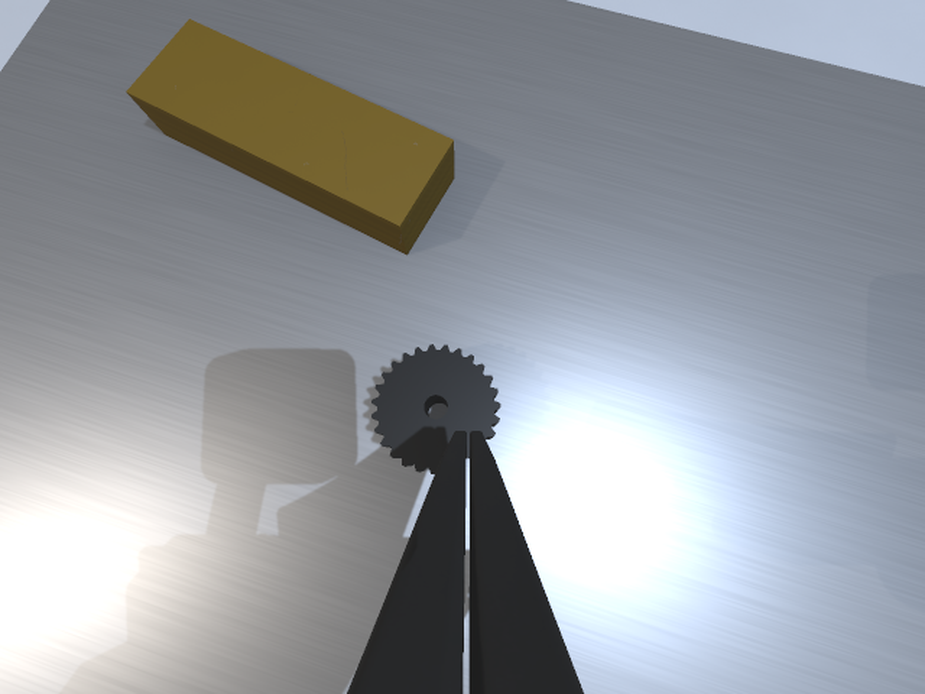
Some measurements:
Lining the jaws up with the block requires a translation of 68 millimeters left and 92 millimeters up.
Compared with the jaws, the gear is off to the left.
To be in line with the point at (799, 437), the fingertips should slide 128 millimeters right.
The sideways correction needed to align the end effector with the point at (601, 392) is 53 millimeters right.
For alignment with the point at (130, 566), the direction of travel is left.
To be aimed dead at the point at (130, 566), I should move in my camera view down.
